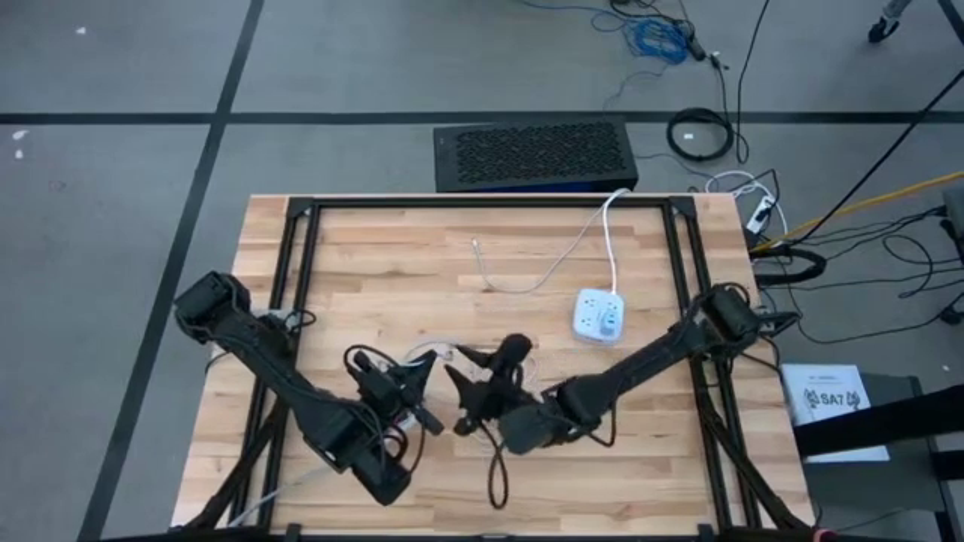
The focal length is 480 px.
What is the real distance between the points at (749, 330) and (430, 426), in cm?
46.5
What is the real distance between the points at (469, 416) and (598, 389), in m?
0.19
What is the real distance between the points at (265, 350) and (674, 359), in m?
0.55
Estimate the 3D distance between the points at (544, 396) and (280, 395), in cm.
36.4
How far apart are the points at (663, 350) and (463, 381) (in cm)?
31.7
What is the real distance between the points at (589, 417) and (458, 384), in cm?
21.6
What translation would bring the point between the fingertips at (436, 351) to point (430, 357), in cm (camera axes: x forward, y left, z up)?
-1.2, 0.9, -0.8
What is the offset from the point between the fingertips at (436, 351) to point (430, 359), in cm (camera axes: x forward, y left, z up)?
-1.3, 0.8, -1.0
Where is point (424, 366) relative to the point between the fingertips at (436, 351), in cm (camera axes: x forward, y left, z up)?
-2.1, 1.7, -2.0
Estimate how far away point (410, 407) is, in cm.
73.7
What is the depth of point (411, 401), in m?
0.73
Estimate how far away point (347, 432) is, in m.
0.66
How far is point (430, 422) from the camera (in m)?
0.70
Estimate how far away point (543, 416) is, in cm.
63.7
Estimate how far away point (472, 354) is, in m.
0.78
